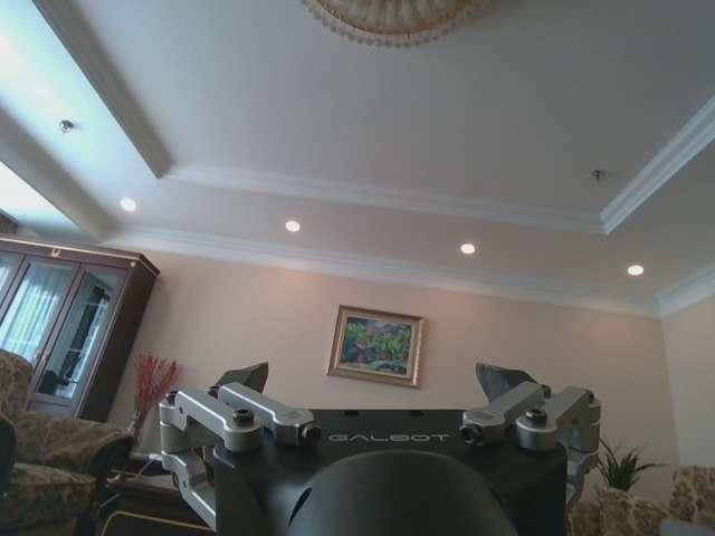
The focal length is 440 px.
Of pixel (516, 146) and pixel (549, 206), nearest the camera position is pixel (516, 146).
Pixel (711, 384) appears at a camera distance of 3.24 m.
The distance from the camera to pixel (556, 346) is 3.81 m.
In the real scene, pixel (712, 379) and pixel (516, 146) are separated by 2.40 m, point to point.
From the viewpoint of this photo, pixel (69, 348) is 3.45 m away.
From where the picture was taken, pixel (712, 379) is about 3.25 m away.
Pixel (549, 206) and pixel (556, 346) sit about 1.36 m from each other.
